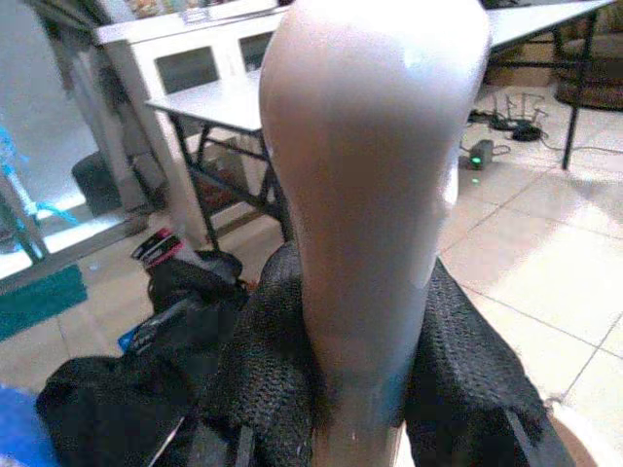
Prompt: Work out how far pixel column 171, row 248 is from pixel column 241, row 323. Report lengths in meters. Answer in JSON.
Response: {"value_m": 1.042}

Prompt: How far off is pixel column 359, row 377 from whoever took this picture (meters)? Answer in JSON.
Response: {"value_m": 0.062}

Prompt: Find the distance between pixel column 462, row 123 and pixel column 183, row 17. Report lengths in meters. Answer in JSON.
Response: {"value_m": 1.527}

Prompt: How far is it from pixel column 362, row 63 over to pixel column 416, row 396 (meters)? Answer in JSON.
Response: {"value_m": 0.052}

Prompt: Which is farther from the spot the photo was taken from, pixel column 183, row 17 or pixel column 416, row 396? Answer in JSON.
Response: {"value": "pixel column 183, row 17"}

Prompt: What's the distance from my viewpoint to pixel column 241, row 323 (meters)? Answer in JSON.
Response: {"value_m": 0.066}

Prompt: how far away is pixel column 462, row 123 from the camera in this shot
Report lengths in meters. Answer in JSON.
Response: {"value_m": 0.064}

Prompt: Is pixel column 362, row 63 nearer to the camera than pixel column 171, row 248, or the other way round? Answer in JSON.
Response: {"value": "pixel column 362, row 63"}

